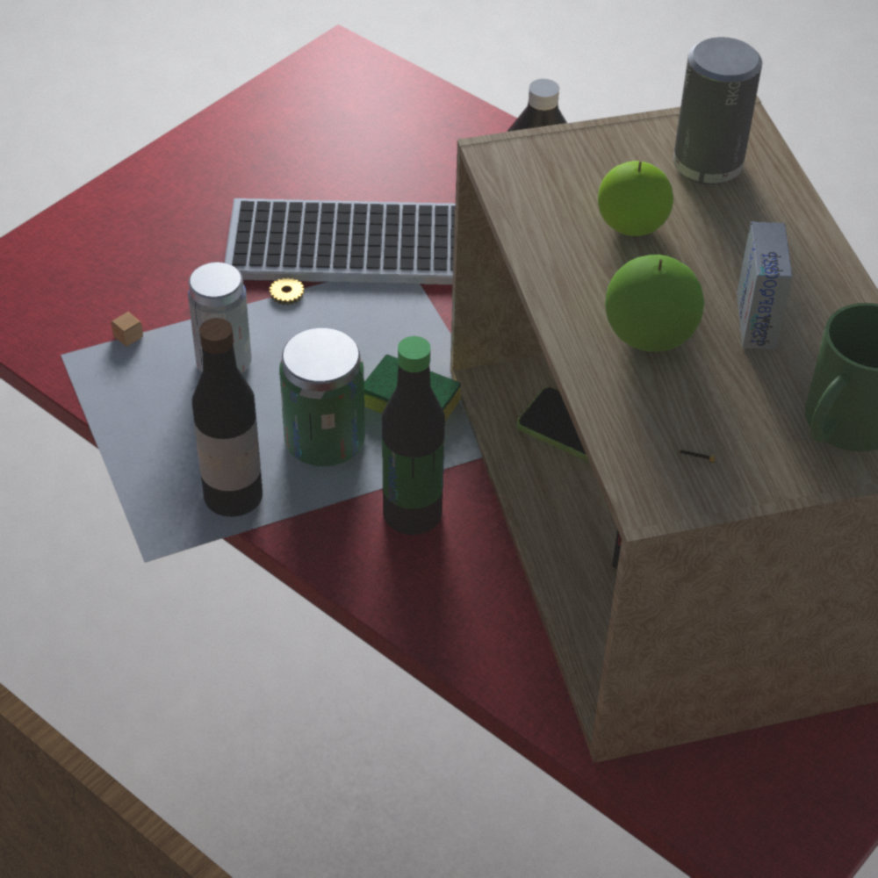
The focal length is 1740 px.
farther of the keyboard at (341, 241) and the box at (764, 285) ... The keyboard
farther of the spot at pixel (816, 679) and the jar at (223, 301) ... The jar at (223, 301)
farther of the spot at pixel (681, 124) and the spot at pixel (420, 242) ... The spot at pixel (420, 242)
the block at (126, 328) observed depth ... 189 centimetres
